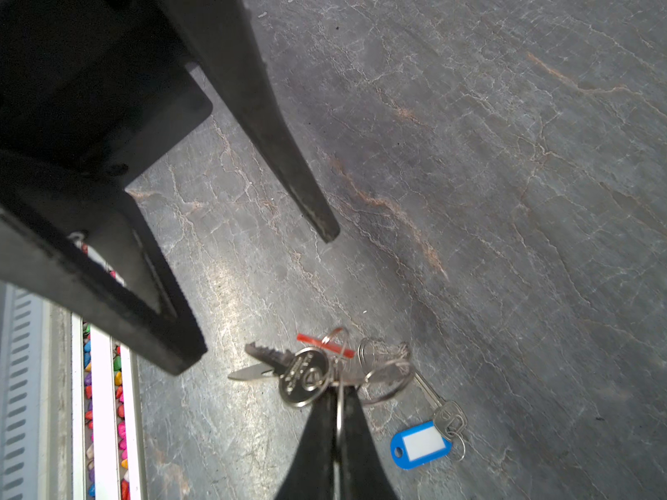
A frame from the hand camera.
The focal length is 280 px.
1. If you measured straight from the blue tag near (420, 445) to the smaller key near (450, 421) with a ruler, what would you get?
~3 centimeters
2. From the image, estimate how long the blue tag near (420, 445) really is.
~4 centimeters
